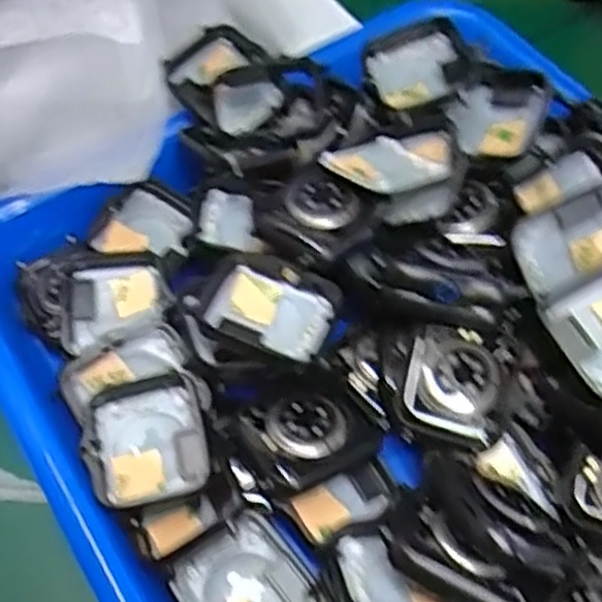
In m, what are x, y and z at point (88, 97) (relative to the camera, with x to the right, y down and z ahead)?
(-0.080, -0.076, 0.303)

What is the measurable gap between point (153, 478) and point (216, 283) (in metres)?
0.068

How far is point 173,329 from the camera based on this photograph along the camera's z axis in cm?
26.6

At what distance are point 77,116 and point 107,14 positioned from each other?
0.056m

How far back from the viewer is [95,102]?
306 millimetres

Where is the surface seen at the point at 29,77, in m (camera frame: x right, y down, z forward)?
(-0.097, -0.079, 0.288)

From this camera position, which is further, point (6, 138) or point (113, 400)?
point (6, 138)

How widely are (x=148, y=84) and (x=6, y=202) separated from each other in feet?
0.231

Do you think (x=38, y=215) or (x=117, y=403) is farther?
(x=38, y=215)

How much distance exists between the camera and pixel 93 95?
30.3cm

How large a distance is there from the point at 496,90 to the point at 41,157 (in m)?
0.174

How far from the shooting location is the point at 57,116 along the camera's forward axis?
30.2 cm

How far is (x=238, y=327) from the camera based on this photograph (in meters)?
0.259

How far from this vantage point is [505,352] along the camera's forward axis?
25.7cm

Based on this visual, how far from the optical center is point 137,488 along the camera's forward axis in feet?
0.797

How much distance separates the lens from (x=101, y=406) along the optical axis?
0.256 meters

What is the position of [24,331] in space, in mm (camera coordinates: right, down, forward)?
(-105, 12, 296)

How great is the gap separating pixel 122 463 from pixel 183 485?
0.076ft

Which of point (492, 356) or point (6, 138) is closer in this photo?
point (492, 356)

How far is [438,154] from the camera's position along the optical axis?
0.296m

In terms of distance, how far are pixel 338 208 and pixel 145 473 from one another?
0.110m
